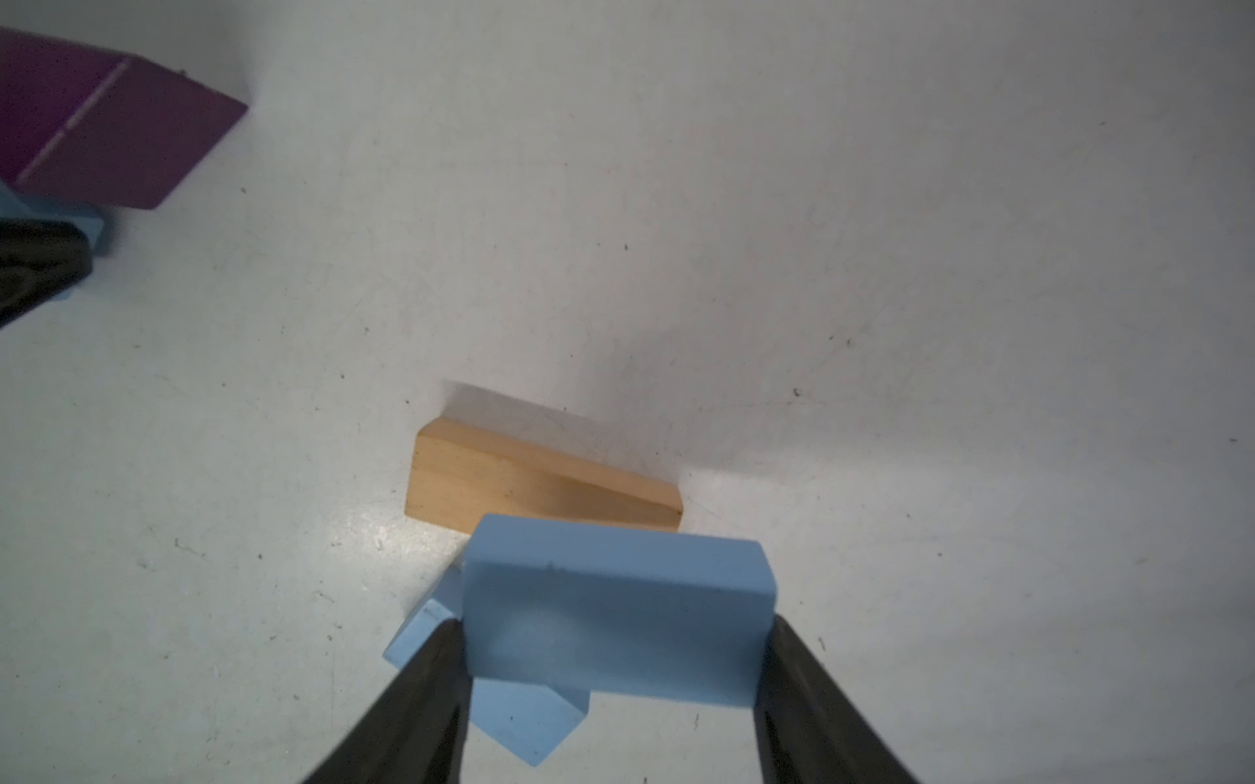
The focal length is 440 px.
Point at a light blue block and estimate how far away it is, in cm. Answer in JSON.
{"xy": [595, 608], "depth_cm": 8.7}
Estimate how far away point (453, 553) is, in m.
0.14
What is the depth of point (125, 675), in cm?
15.4
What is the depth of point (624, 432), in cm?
13.0
